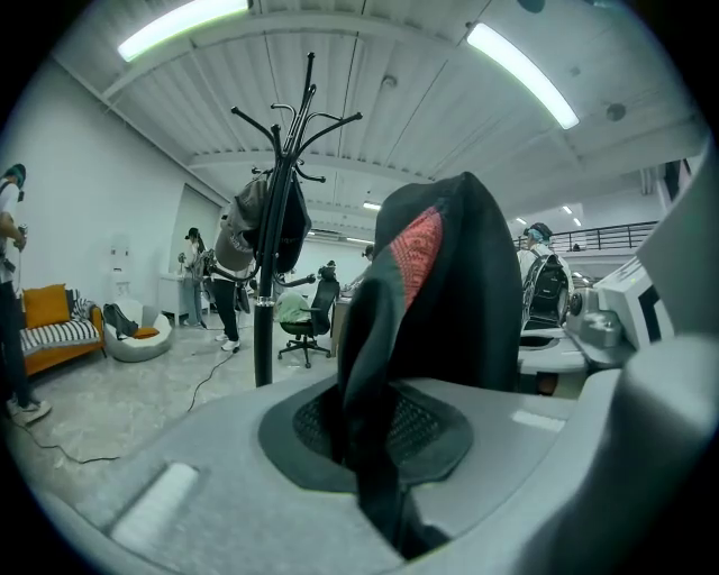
Prompt: Which one is more in the foreground, pixel column 306, row 252 or pixel column 228, row 170?
Response: Pixel column 228, row 170

Prompt: Estimate, in the real 3D scene, the distance from pixel column 290, row 352 to pixel column 333, row 189. Roughly is fine.
Response: 3.2 meters

Prompt: Need depth of pixel column 290, row 352 from the camera. Roughly is fine.
Response: 2.2 meters

Prompt: Checking: how far is pixel column 453, row 274 from pixel column 372, row 184? Roughly is fine.
Response: 3.5 meters

Prompt: Which is nearer in depth, pixel column 453, row 274 or pixel column 372, row 184?
Response: Pixel column 453, row 274

